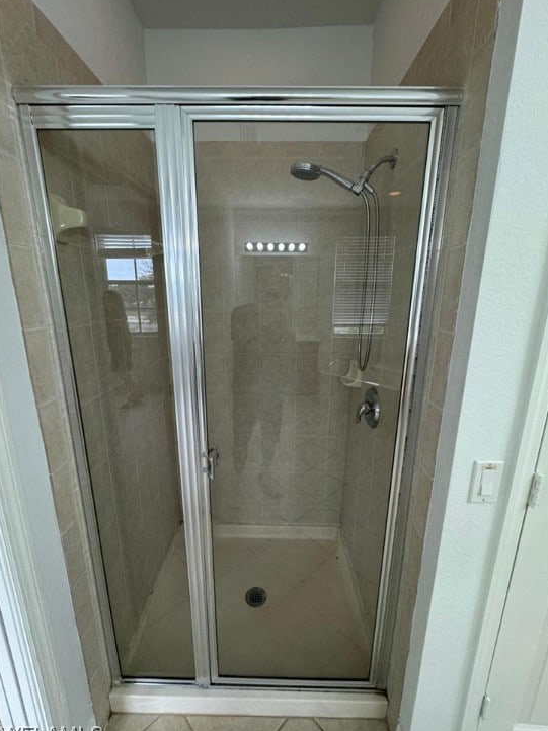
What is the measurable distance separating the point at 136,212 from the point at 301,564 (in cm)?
191

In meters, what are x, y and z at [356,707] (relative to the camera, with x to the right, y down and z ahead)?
(0.31, 1.31, 1.20)

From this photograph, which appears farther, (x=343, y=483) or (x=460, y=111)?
(x=343, y=483)

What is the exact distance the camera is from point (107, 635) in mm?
1192

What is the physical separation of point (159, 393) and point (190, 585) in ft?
2.44

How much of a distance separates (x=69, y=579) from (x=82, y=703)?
0.46 m

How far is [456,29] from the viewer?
2.71 ft

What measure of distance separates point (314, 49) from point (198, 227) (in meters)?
1.46

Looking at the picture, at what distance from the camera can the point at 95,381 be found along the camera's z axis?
3.68 feet

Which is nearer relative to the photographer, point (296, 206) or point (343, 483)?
point (296, 206)

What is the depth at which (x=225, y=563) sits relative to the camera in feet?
4.71

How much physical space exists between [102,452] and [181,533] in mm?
425

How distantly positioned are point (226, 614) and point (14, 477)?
113cm

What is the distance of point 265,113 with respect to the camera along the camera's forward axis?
847 millimetres

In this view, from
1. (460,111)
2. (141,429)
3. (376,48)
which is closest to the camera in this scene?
(460,111)

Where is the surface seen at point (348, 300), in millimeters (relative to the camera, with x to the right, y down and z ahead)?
(357, -309, 1510)

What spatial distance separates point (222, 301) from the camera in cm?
153

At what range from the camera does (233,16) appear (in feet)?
5.03

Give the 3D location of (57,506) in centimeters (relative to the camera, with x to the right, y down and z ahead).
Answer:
(-64, 42, 92)

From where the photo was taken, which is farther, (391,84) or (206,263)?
(391,84)

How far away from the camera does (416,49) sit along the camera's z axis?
111 centimetres

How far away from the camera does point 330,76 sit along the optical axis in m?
1.70

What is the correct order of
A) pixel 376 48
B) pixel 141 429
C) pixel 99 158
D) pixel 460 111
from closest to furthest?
pixel 460 111
pixel 99 158
pixel 141 429
pixel 376 48
